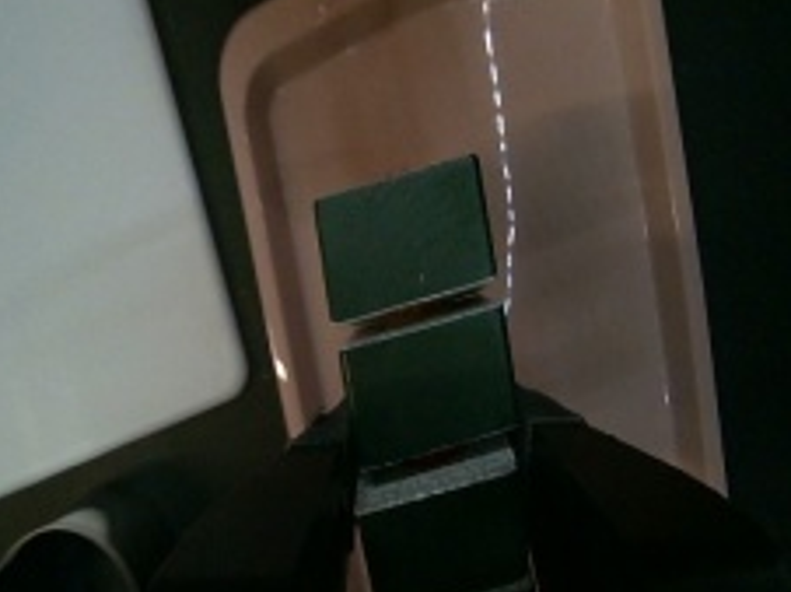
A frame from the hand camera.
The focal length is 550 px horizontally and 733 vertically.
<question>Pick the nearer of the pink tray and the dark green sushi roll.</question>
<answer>dark green sushi roll</answer>
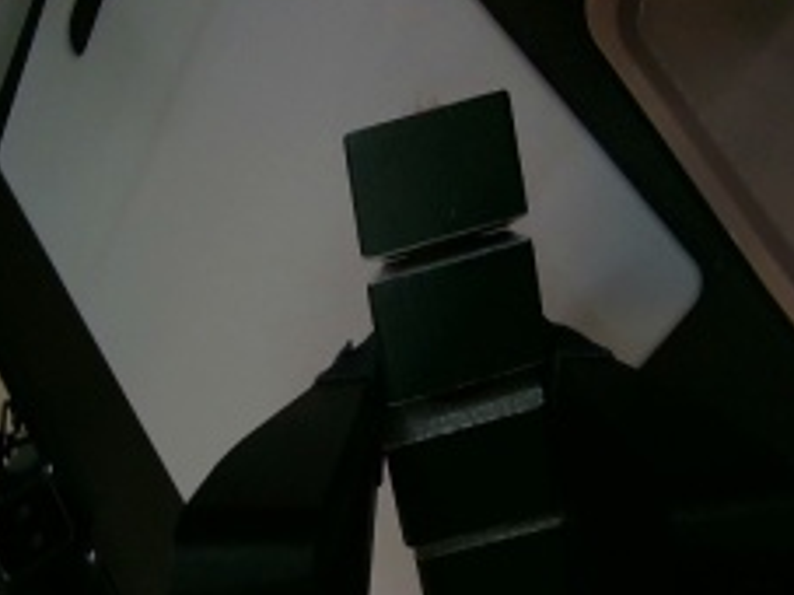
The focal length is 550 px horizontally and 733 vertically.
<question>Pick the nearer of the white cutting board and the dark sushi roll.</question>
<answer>dark sushi roll</answer>
